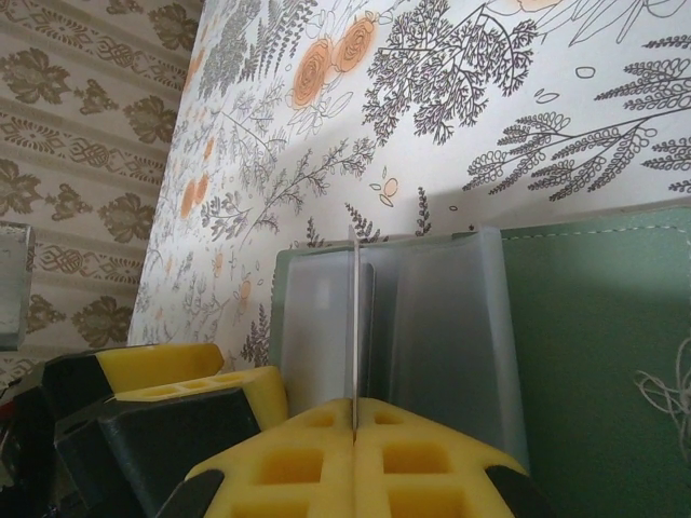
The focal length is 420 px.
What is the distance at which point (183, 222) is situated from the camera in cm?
39.7

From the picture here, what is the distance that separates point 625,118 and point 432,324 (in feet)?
0.222

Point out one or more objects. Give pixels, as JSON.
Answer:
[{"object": "thin credit card", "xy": [355, 324]}, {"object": "upright clear sleeves", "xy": [443, 335]}]

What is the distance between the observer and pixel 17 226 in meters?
0.135

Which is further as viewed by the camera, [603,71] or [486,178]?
[486,178]

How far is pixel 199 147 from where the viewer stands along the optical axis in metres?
0.409

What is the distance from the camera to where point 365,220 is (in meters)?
0.168

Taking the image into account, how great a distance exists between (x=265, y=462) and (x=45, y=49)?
635 millimetres

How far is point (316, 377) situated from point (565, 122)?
10.9 cm

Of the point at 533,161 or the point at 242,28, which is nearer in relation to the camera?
the point at 533,161

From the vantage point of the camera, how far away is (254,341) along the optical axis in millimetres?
225

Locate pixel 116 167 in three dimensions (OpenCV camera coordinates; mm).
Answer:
(-310, -121, 557)

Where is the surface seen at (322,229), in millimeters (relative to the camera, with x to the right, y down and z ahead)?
(-12, -13, 192)

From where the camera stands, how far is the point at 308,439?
72 millimetres

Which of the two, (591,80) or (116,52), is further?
(116,52)

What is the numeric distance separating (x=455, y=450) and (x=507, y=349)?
0.125 ft

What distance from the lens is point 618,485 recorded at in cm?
8.1

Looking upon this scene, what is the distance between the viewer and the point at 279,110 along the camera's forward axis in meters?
0.263
